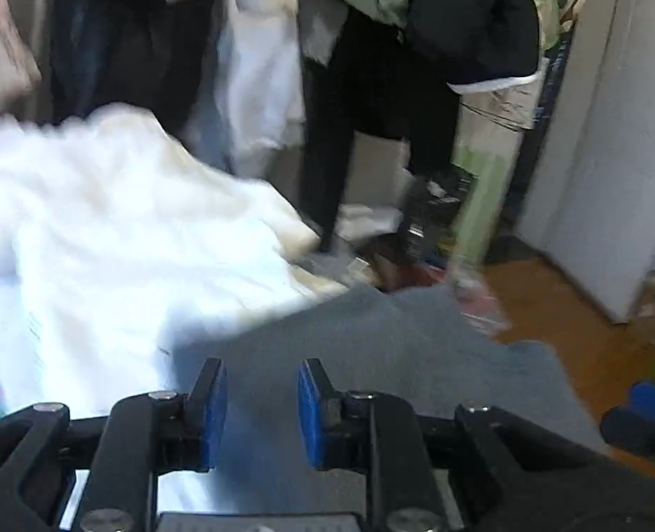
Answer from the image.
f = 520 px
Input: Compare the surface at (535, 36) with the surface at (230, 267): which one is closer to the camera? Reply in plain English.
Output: It looks like the surface at (230, 267) is nearer.
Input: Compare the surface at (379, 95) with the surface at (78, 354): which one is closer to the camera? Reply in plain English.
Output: It looks like the surface at (78, 354) is nearer.
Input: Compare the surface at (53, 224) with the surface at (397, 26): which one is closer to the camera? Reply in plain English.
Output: It looks like the surface at (53, 224) is nearer.
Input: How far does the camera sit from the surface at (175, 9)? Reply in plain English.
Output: The depth is 85.9 centimetres.
